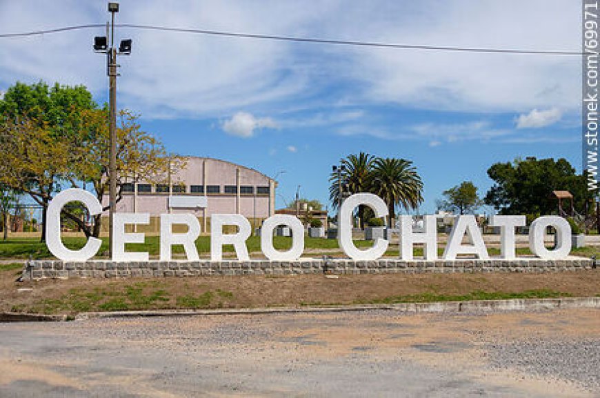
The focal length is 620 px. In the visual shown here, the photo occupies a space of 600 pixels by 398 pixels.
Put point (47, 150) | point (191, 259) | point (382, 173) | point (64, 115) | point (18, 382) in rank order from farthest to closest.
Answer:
point (382, 173), point (64, 115), point (47, 150), point (191, 259), point (18, 382)

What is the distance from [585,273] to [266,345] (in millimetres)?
17470

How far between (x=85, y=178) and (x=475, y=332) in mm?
23351

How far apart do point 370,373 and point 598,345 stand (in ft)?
18.5

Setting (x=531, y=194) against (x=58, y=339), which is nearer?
(x=58, y=339)

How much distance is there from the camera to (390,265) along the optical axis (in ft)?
78.1

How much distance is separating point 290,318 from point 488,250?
18968mm

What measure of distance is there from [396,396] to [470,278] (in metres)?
16.0

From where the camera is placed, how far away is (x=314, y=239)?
1695 inches

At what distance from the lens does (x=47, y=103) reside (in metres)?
49.4

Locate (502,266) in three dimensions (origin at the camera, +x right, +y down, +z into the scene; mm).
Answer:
(8046, 2687, 24625)

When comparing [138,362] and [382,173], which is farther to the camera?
[382,173]

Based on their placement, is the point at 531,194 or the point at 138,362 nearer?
the point at 138,362

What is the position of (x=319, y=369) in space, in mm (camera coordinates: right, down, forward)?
(316, 2737, 9953)

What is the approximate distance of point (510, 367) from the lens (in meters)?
10.1

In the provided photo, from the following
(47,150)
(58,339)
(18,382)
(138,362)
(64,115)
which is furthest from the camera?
(64,115)

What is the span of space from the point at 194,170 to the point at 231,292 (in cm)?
6065

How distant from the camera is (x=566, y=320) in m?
16.5

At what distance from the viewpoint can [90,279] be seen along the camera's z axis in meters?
21.7

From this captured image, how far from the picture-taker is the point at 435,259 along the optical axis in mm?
24562

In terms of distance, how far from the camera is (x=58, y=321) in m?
16.9

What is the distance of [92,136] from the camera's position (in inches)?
1368

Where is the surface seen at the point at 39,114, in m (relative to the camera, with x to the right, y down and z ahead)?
(-19.82, -6.46, 47.16)
